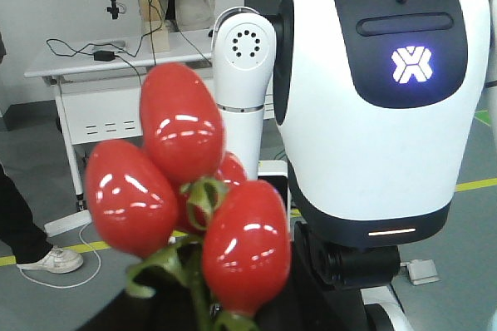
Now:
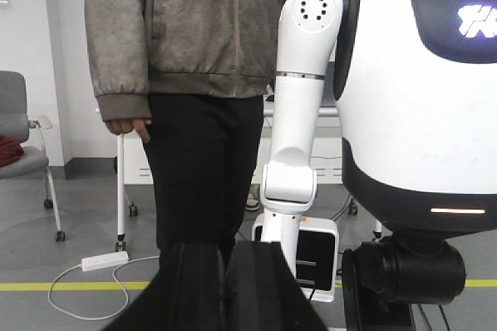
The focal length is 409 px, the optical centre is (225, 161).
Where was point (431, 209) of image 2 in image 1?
[369, 234]
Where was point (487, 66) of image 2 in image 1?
[419, 109]
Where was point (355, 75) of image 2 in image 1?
[294, 112]
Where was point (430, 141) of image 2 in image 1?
[366, 179]
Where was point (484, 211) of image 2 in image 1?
[414, 229]
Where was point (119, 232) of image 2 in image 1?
[77, 192]
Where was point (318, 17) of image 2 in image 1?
[252, 54]
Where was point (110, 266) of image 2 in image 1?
[74, 228]
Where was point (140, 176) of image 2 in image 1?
[88, 134]
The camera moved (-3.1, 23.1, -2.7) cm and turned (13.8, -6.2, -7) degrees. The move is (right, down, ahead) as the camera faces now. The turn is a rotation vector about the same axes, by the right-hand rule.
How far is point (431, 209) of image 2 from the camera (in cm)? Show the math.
Match in image 1: (369, 234)
Lens distortion: small
With the camera's turn undone = (369, 234) rotated by (-13.8, 6.2, 7) degrees = (418, 372)
Shift in y = 372 - 209 = 163 px
Pixels from centre = 372 - 161 = 211 px
Depth = (focal length · move down - pixels from centre · move ahead) / shift = (409 · 23.1 - 211 · (-2.7)) / 163 = (9447.9 - (-569.7)) / 163 = 10017.6 / 163 = 61.5 cm
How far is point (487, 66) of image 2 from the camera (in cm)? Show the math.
Match in image 1: (419, 109)
Lens distortion: small
With the camera's turn undone = (419, 109) rotated by (-13.8, 6.2, 7) degrees = (477, 236)
Shift in y = 236 - 66 = 170 px
Pixels from centre = 236 - 161 = 75 px
Depth = (focal length · move down - pixels from centre · move ahead) / shift = (409 · 23.1 - 75 · (-2.7)) / 170 = (9447.9 - (-202.5)) / 170 = 9650.4 / 170 = 56.8 cm
